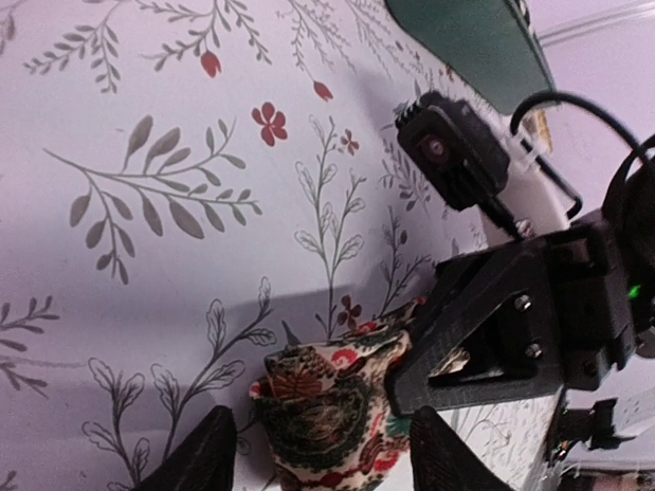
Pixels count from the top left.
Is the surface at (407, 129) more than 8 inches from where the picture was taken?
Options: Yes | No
No
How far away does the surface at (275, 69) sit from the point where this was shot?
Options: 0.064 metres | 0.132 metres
0.132 metres
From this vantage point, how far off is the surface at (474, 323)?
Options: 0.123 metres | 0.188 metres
0.123 metres
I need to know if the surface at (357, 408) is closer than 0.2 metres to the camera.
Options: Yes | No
Yes
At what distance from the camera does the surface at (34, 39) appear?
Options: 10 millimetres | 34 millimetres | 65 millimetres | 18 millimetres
65 millimetres
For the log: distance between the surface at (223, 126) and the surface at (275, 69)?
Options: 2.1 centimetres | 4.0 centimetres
4.0 centimetres
